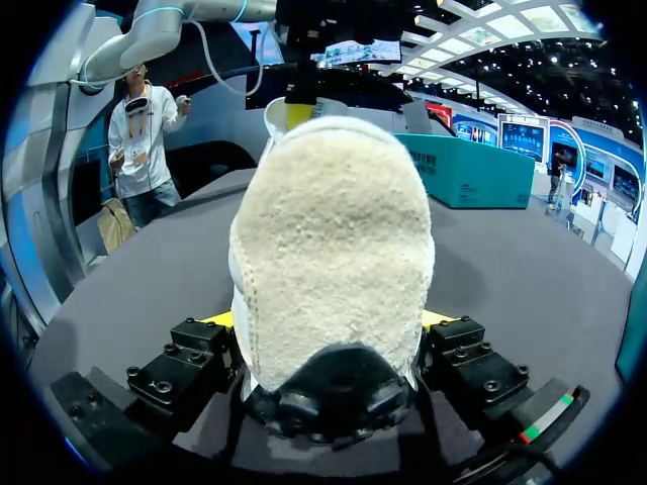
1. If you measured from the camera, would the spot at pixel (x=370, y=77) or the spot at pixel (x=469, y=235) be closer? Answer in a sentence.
Looking at the spot at pixel (x=370, y=77) and the spot at pixel (x=469, y=235), the camera sits closer to the spot at pixel (x=469, y=235).
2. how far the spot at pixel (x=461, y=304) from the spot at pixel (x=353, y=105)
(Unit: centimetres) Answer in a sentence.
The spot at pixel (x=461, y=304) and the spot at pixel (x=353, y=105) sit about 267 centimeters from each other.
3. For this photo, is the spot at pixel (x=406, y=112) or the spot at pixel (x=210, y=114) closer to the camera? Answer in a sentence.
Between the spot at pixel (x=406, y=112) and the spot at pixel (x=210, y=114), the one more in the foreground is the spot at pixel (x=406, y=112).
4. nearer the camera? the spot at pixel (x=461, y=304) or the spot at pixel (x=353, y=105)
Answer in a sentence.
Of the spot at pixel (x=461, y=304) and the spot at pixel (x=353, y=105), the one in front from the camera's view is the spot at pixel (x=461, y=304).
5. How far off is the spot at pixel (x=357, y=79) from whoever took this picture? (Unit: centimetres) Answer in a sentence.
Relative to the camera, the spot at pixel (x=357, y=79) sits at a depth of 217 centimeters.
